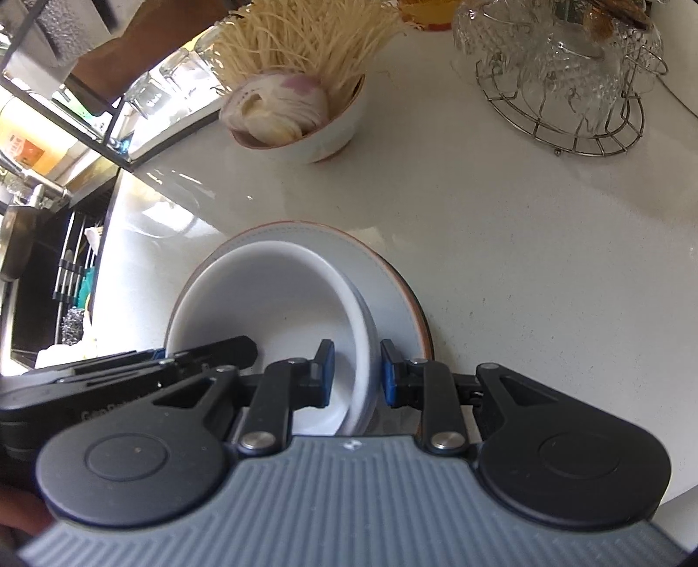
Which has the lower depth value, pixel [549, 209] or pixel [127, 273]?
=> Pixel [549, 209] is in front.
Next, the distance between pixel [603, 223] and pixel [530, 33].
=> Approximately 14.2cm.
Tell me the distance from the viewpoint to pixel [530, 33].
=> Depth: 14.1cm.
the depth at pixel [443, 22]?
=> Looks like 27.5cm.
